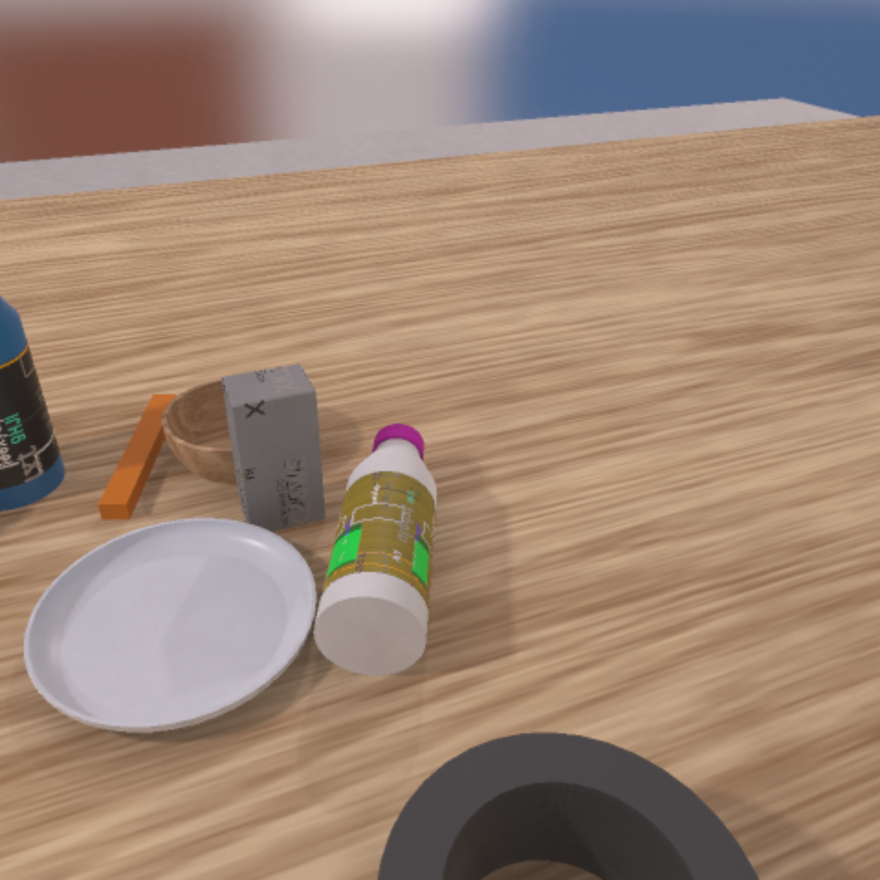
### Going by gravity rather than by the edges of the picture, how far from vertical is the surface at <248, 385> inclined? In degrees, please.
90

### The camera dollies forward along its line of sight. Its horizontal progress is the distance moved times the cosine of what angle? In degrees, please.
34

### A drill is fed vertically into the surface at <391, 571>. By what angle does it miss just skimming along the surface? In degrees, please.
71

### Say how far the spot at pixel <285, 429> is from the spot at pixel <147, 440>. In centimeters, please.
13

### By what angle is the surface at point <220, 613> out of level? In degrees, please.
0

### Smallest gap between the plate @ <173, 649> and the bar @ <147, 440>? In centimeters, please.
3

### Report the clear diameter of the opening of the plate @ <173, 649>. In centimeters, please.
13

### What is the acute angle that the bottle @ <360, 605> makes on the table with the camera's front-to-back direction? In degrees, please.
2

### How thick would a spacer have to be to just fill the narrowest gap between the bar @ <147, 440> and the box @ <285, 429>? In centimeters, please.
6

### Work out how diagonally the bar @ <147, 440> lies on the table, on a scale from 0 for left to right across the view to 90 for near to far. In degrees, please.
87

